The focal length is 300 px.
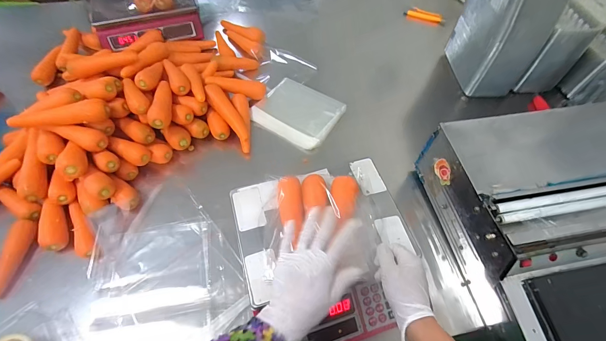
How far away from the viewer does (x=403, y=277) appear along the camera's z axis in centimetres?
42.7

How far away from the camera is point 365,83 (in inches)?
65.04

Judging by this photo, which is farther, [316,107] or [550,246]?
[316,107]

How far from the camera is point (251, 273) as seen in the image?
1.587 feet

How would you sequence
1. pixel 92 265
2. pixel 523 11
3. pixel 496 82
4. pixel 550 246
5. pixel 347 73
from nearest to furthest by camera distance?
1. pixel 550 246
2. pixel 92 265
3. pixel 523 11
4. pixel 496 82
5. pixel 347 73

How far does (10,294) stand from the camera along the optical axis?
22.99 inches

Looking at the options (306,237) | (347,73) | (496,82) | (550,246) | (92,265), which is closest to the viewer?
(306,237)

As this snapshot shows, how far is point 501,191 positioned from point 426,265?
200mm

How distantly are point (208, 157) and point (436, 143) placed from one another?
1.847ft

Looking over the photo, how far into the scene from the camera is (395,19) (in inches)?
56.08

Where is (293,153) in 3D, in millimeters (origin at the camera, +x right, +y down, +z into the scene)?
(-25, -45, 785)

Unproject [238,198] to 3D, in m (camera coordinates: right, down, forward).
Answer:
(-0.121, 0.052, 0.564)

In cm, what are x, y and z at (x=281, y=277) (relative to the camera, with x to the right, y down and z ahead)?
(-2.9, 14.3, 40.2)

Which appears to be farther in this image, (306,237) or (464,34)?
(464,34)

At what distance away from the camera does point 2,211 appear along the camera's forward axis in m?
0.71

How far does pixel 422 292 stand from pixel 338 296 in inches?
4.68

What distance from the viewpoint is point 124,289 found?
1.890 ft

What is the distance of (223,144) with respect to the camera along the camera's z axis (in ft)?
2.69

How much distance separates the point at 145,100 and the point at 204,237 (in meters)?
0.34

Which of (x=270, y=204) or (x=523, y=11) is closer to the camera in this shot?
(x=270, y=204)

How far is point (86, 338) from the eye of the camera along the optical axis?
20.69 inches

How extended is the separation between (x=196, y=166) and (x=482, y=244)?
671 mm

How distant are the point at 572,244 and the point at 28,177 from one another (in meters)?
1.06
